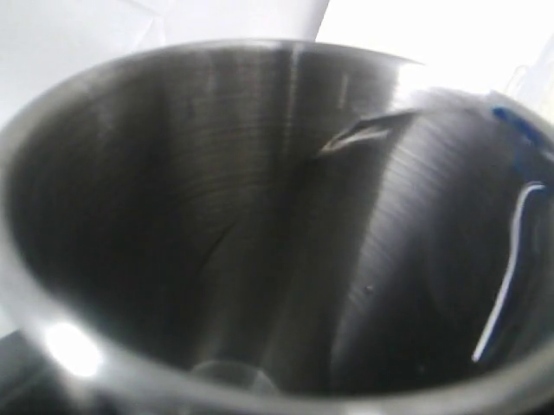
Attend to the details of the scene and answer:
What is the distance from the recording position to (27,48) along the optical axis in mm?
342

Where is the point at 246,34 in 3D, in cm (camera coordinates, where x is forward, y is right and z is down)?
(47.9, -3.2, -17.2)

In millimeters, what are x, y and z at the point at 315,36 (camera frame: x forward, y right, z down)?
(545, 51, -193)

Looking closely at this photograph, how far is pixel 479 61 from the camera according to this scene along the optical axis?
34.7 cm

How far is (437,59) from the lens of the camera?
1.247ft

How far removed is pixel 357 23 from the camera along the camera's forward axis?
0.49m

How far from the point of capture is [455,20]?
0.38 m

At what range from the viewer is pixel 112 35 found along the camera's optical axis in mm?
386

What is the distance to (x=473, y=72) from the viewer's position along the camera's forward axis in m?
0.35

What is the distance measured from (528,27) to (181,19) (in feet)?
1.01

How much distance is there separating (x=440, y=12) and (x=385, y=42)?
0.188ft

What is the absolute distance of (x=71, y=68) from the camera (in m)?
0.36

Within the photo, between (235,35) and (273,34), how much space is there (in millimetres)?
54

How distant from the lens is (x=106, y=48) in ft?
1.25

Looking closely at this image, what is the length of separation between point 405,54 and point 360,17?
0.348ft

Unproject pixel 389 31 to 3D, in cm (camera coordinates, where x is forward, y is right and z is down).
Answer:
(44.3, 11.8, -16.1)
